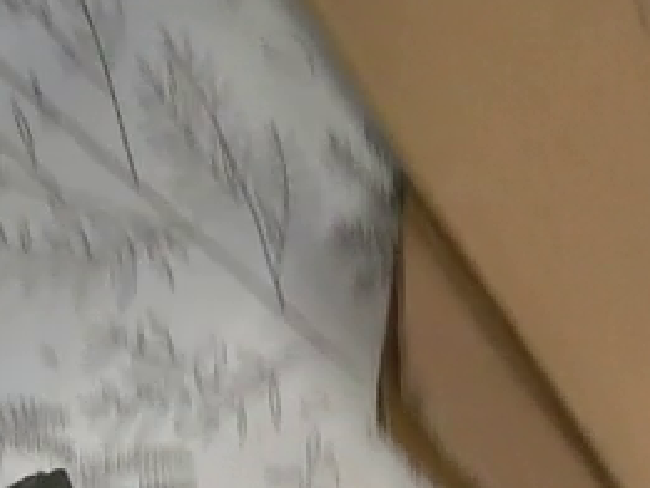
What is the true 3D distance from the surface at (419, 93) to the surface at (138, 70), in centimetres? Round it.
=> About 5 centimetres apart.
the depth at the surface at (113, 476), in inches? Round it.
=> About 8 inches.
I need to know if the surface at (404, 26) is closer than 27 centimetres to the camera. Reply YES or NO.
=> YES.
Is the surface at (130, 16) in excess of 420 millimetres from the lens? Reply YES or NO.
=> NO.
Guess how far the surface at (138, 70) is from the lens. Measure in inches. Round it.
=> Somewhere near 7 inches.
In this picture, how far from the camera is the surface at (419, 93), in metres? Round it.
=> 0.20 metres, roughly.
